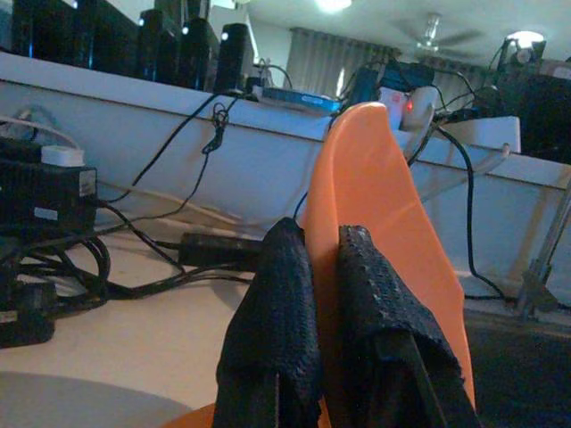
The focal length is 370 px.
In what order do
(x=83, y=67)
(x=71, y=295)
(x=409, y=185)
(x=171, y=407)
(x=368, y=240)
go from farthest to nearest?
1. (x=83, y=67)
2. (x=71, y=295)
3. (x=171, y=407)
4. (x=409, y=185)
5. (x=368, y=240)

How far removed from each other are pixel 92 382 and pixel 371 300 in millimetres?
290

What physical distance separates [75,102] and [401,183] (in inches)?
20.52

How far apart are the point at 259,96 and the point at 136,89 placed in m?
0.181

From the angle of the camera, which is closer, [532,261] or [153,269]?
[153,269]

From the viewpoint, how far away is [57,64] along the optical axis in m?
0.491

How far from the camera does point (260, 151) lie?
0.534 meters

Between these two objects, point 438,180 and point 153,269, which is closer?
point 153,269

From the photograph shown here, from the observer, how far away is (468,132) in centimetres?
50.9

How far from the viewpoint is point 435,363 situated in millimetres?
60

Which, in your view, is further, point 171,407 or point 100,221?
point 100,221

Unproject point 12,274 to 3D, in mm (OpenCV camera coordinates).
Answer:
(-229, 50, 290)

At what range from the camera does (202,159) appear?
536 mm

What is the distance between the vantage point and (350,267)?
0.074 metres

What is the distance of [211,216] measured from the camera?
0.550 metres

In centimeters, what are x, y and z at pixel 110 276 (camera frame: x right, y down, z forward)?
(-21.6, 7.6, 42.5)

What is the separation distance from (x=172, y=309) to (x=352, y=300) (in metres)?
0.364

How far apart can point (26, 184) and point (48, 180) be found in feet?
0.082

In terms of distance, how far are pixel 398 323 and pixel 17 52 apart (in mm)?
694

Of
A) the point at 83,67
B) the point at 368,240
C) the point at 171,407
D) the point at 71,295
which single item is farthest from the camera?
the point at 83,67

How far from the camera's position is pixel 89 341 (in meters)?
0.316

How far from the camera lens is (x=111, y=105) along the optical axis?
1.703ft

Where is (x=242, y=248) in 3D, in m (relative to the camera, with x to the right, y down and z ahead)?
(-0.068, 0.049, 0.510)
